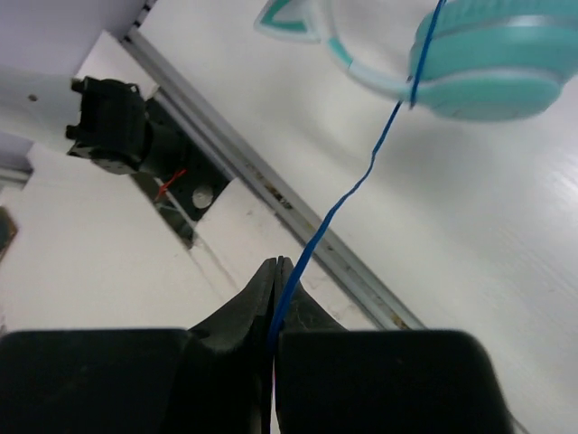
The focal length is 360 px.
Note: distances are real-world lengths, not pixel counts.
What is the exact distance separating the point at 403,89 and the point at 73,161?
1.864 feet

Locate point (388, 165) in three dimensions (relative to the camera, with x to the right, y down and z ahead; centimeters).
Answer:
(9.6, -5.3, 35.0)

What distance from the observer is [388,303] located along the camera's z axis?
335 millimetres

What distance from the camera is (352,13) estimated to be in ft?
1.265

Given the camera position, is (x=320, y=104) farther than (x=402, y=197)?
Yes

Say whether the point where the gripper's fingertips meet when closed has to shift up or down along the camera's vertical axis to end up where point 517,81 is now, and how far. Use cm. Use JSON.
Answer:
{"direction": "up", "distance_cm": 8.9}

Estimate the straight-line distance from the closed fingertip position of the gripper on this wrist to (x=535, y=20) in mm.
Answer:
162

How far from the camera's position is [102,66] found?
1.883 ft

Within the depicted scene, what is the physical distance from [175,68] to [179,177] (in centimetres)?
16.5

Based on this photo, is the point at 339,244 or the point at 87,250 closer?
the point at 339,244

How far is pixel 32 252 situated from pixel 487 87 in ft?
2.352

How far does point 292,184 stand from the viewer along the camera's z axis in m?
0.397

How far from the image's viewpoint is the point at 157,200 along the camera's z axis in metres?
0.496

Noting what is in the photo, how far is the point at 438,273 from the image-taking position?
1.045ft

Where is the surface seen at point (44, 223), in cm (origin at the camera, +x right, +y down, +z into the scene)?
(-42.5, 0.7, 61.0)

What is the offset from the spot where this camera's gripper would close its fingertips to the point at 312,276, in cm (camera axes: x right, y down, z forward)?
(2.8, 3.9, 22.0)

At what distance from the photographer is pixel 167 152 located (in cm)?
43.4

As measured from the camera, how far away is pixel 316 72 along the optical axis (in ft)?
1.307

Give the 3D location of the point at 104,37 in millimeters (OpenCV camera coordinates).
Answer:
(-304, -297, 576)

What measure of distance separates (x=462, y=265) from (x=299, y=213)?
16.8cm

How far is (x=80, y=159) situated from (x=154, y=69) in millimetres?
196

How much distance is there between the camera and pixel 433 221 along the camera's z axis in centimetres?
32.5

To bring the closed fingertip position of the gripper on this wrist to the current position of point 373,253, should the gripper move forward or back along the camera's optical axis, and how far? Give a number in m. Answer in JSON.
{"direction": "forward", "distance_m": 0.198}

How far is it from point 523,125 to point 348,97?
16.5 centimetres

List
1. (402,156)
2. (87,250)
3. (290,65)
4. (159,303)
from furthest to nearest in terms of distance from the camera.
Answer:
(87,250) → (159,303) → (290,65) → (402,156)

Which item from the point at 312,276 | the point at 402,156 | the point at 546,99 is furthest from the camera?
the point at 312,276

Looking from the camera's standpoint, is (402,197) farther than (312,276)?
No
